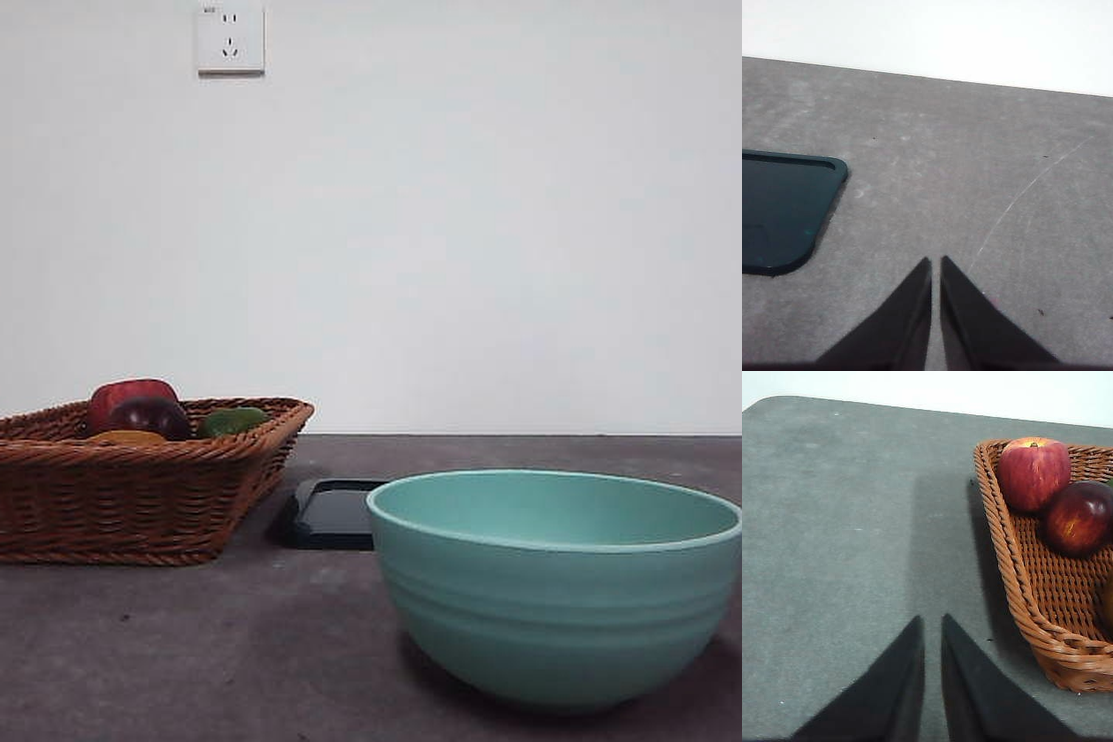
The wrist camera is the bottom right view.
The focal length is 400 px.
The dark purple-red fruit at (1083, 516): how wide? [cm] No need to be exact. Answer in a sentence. The dark purple-red fruit at (1083, 516) measures 5 cm across.
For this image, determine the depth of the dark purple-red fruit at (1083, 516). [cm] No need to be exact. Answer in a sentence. Judging by eye, the dark purple-red fruit at (1083, 516) is 32 cm from the camera.
